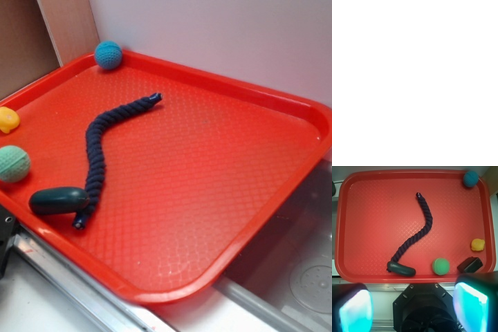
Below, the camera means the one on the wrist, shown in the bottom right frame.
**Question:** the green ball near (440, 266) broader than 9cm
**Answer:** no

